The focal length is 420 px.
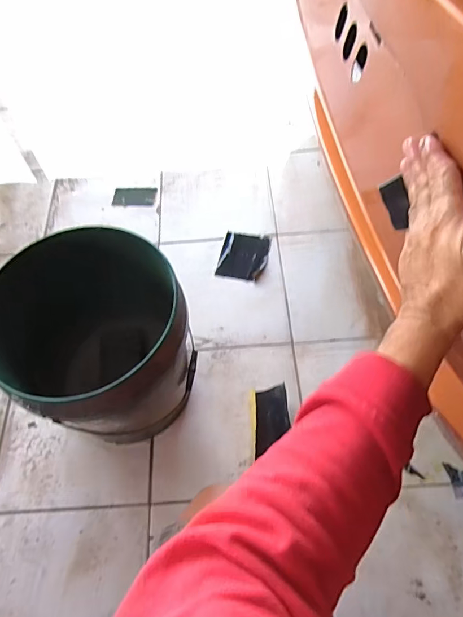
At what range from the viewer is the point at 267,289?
98.0cm

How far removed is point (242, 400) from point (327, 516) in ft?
1.895

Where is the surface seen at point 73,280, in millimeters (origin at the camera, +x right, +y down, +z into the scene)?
(-262, -47, 693)

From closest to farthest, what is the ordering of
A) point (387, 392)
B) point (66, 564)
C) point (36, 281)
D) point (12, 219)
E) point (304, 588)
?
point (304, 588) < point (387, 392) < point (36, 281) < point (66, 564) < point (12, 219)

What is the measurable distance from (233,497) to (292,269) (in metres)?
0.754

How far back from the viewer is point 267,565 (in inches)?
10.44

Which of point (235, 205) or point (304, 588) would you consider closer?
point (304, 588)

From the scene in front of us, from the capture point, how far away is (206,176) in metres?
1.186

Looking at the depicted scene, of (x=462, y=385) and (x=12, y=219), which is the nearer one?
(x=462, y=385)

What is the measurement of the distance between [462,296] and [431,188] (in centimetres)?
10.8

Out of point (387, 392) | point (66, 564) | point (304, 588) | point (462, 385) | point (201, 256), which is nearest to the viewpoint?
point (304, 588)

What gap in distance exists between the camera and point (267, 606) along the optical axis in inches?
9.81

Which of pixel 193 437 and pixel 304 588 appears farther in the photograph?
pixel 193 437

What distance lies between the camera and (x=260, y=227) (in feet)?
3.499

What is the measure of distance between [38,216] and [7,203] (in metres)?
0.115

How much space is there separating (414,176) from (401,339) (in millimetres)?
165

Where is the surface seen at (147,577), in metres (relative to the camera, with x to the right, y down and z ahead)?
(-0.056, 0.179, 0.278)

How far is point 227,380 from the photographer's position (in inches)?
34.60

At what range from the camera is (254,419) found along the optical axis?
31.79 inches

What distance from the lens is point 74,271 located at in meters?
0.690

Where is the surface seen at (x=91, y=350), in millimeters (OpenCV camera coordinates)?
(-239, 72, 717)

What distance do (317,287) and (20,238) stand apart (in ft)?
2.541

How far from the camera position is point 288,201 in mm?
1103
